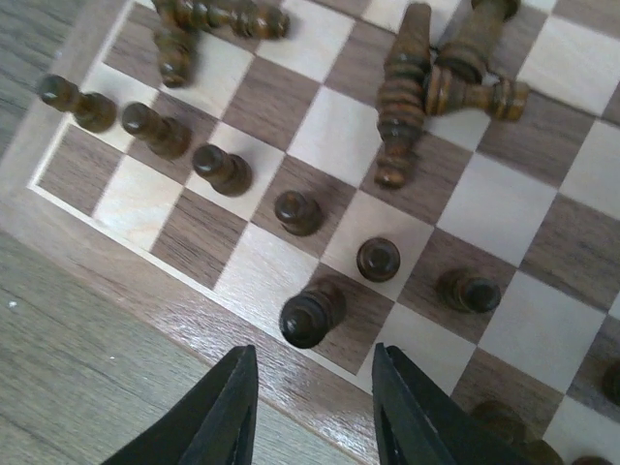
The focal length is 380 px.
Operator: What's the left/right, up/down, in/out move that gets the jaws onto the dark pawn located at (227, 171)?
Robot: It's 1.2 in to the left, 1.4 in up and 2.0 in forward.
Operator: Estimate how far the tall dark brown wooden chessman located at (93, 110) sits to the left or right of the gripper tips.
Robot: It's 3.4 in to the left.
Operator: Sideways, where's the board located at (513, 201) compared to the fingertips?
Robot: About 2.7 in to the right.
Operator: how far ahead along the gripper direction is the tall dark brown wooden chessman located at (93, 110)
Robot: Looks like 3.2 in.
Operator: Vertically, in the tool's frame, how far is it from the tool tip's line to the board located at (513, 201)?
Robot: A correction of 1.0 in up.
Operator: How much more must the gripper move forward for its fingers to be level with the board located at (513, 201)?
Robot: Roughly 2.0 in ahead of the tips.
